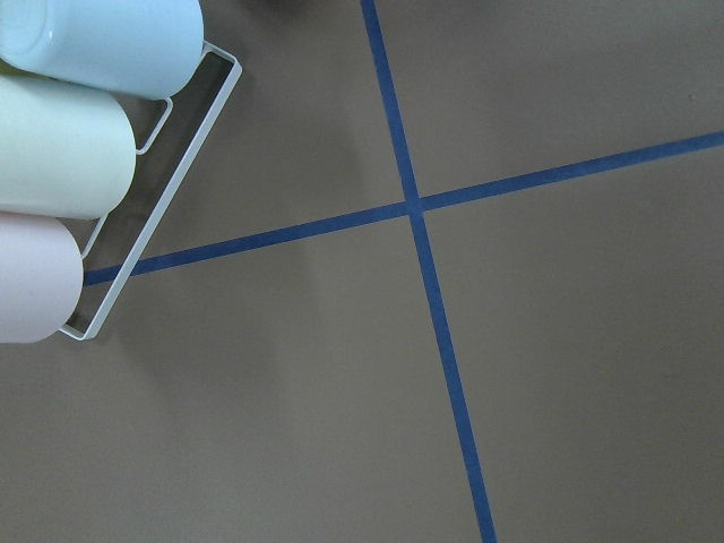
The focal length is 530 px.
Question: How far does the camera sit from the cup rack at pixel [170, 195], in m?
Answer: 0.373 m

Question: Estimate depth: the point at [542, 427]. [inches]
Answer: 14.2 in

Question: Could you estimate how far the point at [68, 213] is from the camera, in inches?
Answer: 11.0 in

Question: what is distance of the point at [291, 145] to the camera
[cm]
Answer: 37.4 cm

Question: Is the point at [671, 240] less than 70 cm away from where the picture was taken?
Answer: yes

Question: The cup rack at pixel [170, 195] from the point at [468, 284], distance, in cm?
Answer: 21.9 cm

